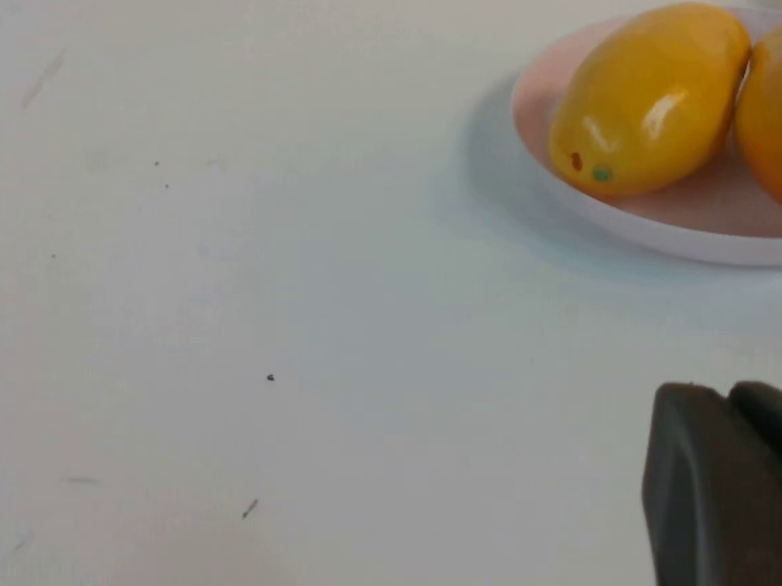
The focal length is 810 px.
the fruit seen at (x=644, y=113) depth from viewpoint (cm): 29.8
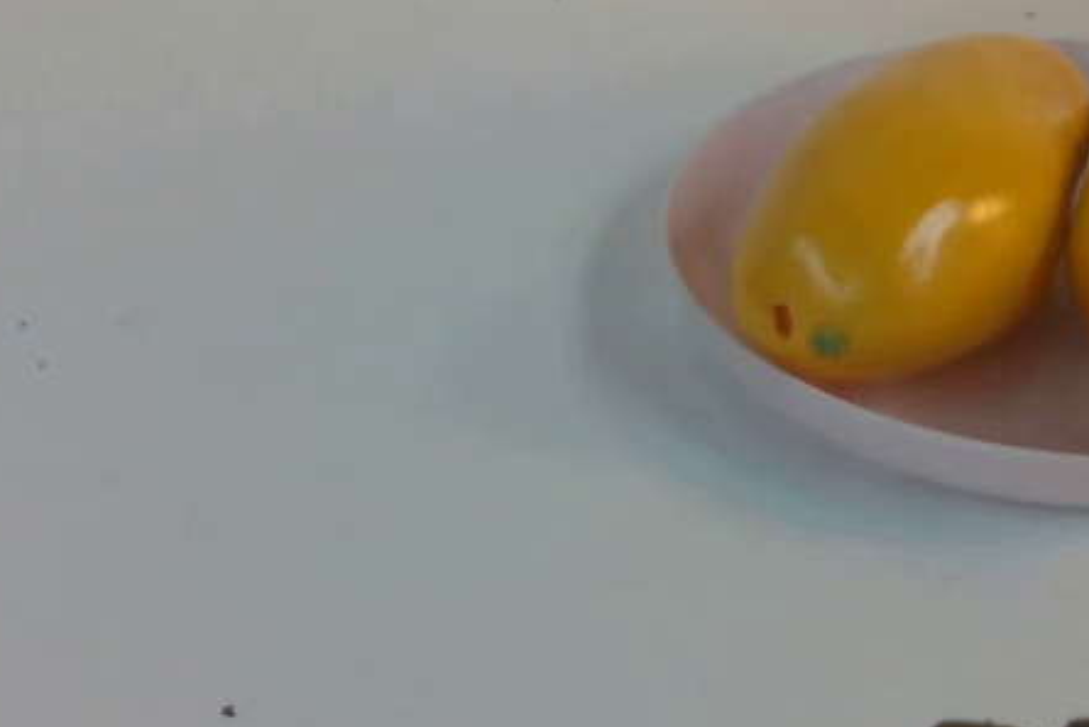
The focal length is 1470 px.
the fruit seen at (x=904, y=233) depth from viewpoint (cm): 29.8
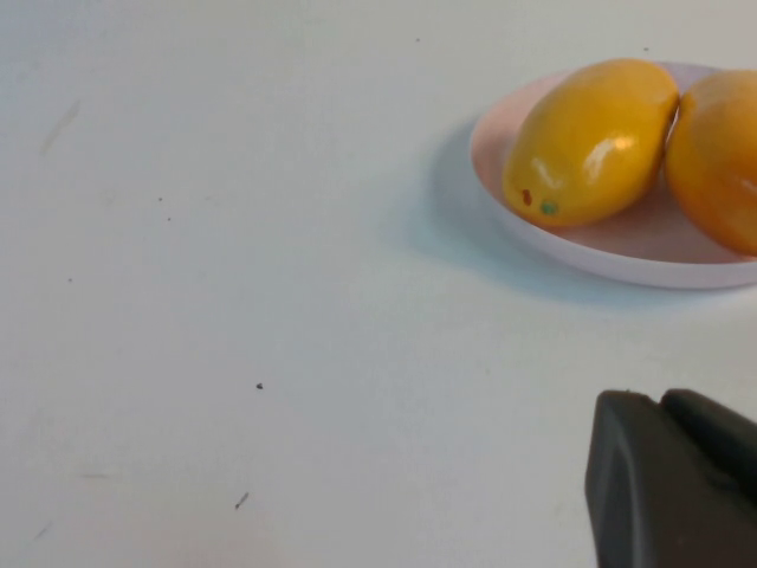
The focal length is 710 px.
the pink plate depth from viewpoint (cm): 32.1
